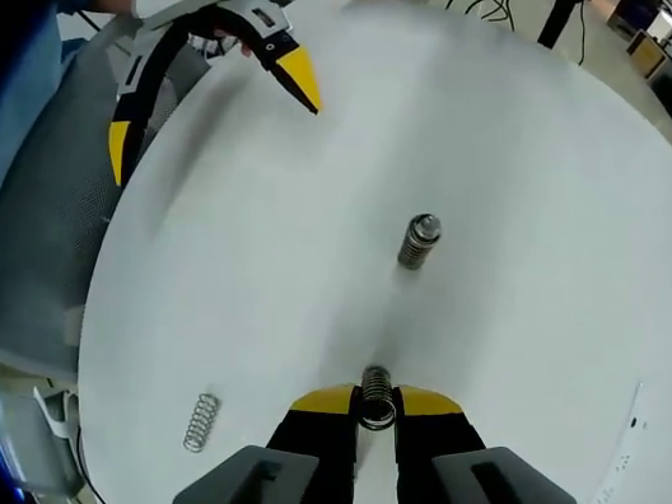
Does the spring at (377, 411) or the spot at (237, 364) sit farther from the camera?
The farther one is the spot at (237, 364).
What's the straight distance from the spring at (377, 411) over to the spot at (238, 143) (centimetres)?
About 22.4 cm, straight-line.
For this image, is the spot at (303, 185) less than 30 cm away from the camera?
Yes.
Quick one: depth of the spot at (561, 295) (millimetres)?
The camera is 145 mm from the spot at (561, 295).
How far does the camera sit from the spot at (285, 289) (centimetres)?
17.2 cm.
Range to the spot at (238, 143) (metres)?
I'd say 0.213 m.
